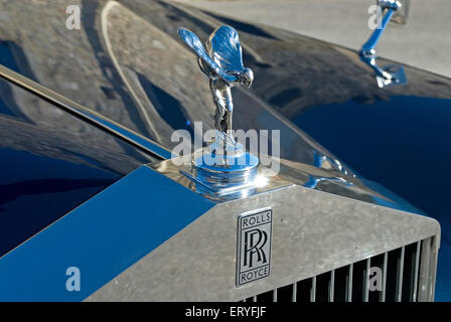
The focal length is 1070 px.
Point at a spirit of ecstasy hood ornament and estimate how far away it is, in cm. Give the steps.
Pixel: (220, 85)
Edges: (216, 28), (227, 189)
Apparent size = sqrt((227 - 216)**2 + (189 - 28)**2) = 161 px
Physical size ~ 12.4 cm
Depth = focal length * physical size / apparent size = 1070 * 12.4 / 161 = 82.4 cm
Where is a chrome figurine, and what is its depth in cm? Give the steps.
Pixel: (220, 69)
Edges: (214, 29), (230, 137)
Apparent size = sqrt((230 - 214)**2 + (137 - 29)**2) = 109 px
Physical size ~ 8.4 cm
Depth = focal length * physical size / apparent size = 1070 * 8.4 / 109 = 82.5 cm
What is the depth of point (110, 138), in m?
0.92
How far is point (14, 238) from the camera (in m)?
0.79
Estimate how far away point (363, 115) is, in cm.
113.0
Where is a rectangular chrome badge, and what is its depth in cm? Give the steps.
Pixel: (254, 246)
Edges: (249, 282), (259, 210)
Apparent size = sqrt((259 - 249)**2 + (282 - 210)**2) = 73 px
Physical size ~ 5.5 cm
Depth = focal length * physical size / apparent size = 1070 * 5.5 / 73 = 80.6 cm
